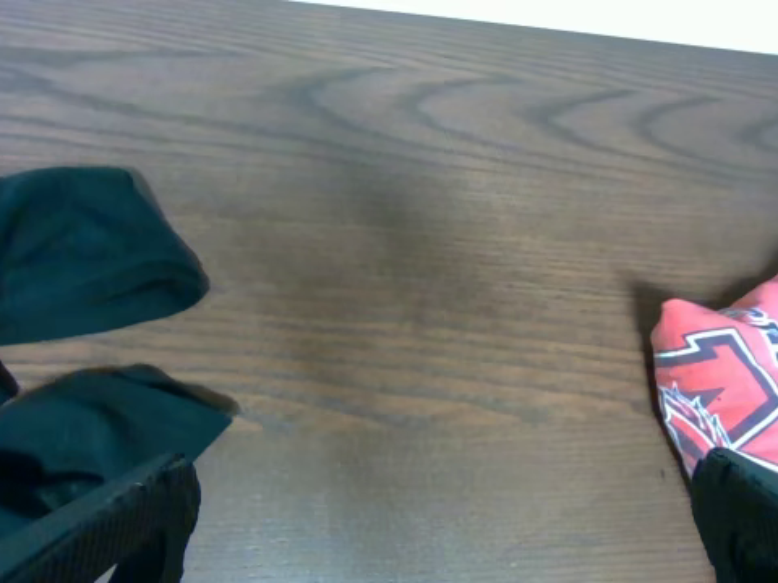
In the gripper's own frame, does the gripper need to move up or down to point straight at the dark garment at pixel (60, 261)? The gripper should go down.
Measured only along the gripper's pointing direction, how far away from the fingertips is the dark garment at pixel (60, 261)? Approx. 21.1 cm.
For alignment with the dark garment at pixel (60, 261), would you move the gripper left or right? Left, no doubt.
